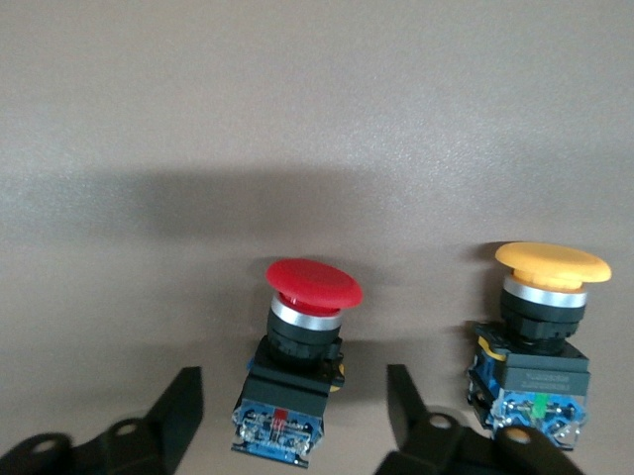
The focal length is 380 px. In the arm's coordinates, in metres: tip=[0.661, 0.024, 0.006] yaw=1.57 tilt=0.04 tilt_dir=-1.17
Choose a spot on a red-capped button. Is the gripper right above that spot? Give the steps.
Red-capped button: at (297, 368)
Where the gripper would land: (293, 378)
Gap right in the picture ≈ 0.003 m
Gap up in the picture ≈ 0.011 m
Picture right, in the arm's axes = (cos(yaw), sin(yaw)) = (cos(1.57), sin(1.57)) = (0.001, 1.000)
Picture up, in the arm's axes = (-sin(yaw), cos(yaw)) = (-1.000, 0.001)
Move = gap right × picture right + gap up × picture up = 0.003 × (0.001, 1.000) + 0.011 × (-1.000, 0.001) = (-0.011, 0.003) m
Target = tip + move = (0.661, 0.024) + (-0.011, 0.003) = (0.650, 0.027) m
Distance to move = √((-0.011)² + 0.003²) = 0.011 m
Lined up (within 0.02 m)? 0.011 < 0.02, so yes
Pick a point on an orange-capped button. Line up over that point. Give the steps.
Orange-capped button: at (537, 336)
Where the gripper would land: (293, 378)
Gap right in the picture ≈ 0.094 m
Gap up in the picture ≈ 0.024 m
Picture right, in the arm's axes = (cos(yaw), sin(yaw)) = (cos(1.57), sin(1.57)) = (0.001, 1.000)
Picture up, in the arm's axes = (-sin(yaw), cos(yaw)) = (-1.000, 0.001)
Move = gap right × picture right + gap up × picture up = 0.094 × (0.001, 1.000) + 0.024 × (-1.000, 0.001) = (-0.024, 0.094) m
Target = tip + move = (0.661, 0.024) + (-0.024, 0.094) = (0.637, 0.118) m
Distance to move = √((-0.024)² + 0.094²) = 0.097 m
Lined up before moving (within 0.02 m)? 0.097 ≥ 0.02, so no
